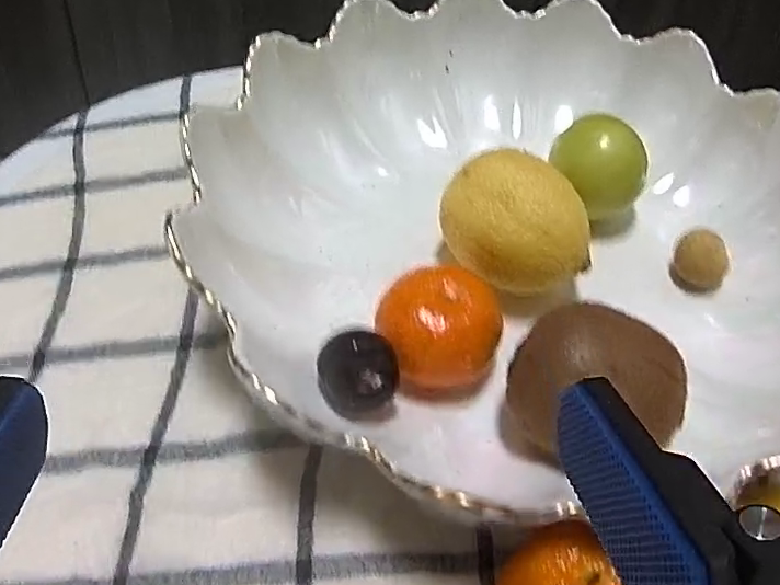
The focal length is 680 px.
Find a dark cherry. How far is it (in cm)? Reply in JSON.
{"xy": [359, 371], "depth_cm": 21.2}
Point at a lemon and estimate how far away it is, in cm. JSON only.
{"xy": [513, 220], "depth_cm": 24.2}
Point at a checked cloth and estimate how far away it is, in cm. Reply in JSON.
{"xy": [113, 309], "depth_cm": 28.3}
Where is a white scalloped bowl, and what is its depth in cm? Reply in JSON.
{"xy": [332, 167], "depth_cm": 32.1}
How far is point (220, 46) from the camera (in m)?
0.84
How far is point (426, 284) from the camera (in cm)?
23.4
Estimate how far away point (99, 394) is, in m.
0.25
